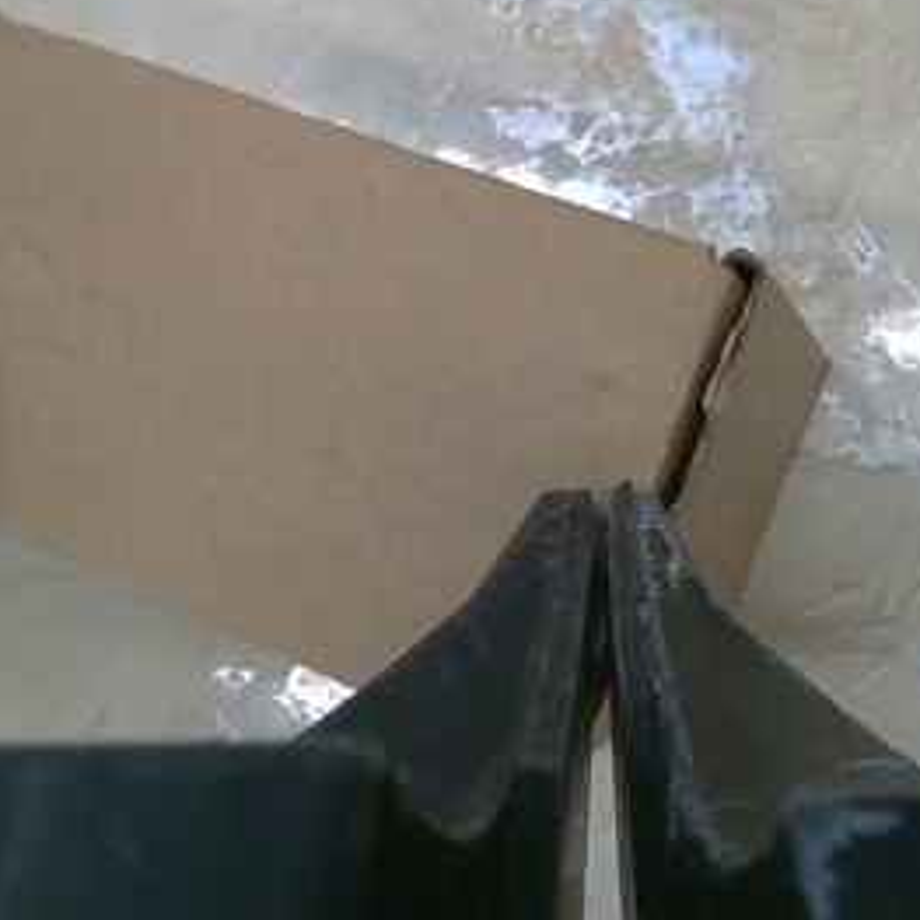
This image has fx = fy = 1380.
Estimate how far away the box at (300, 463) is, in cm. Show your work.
Physical span: about 6.0 cm
Edge pixels: (244, 636), (403, 151)
Apparent span = sqrt((403 - 244)^2 + (636 - 151)^2) = 510 px
Distance from the camera = focal length * physical span / apparent span = 1380 * 6.0 / 510 = 16.2 cm
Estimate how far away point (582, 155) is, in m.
0.265
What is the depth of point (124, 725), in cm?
27.0
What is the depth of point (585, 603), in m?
0.109
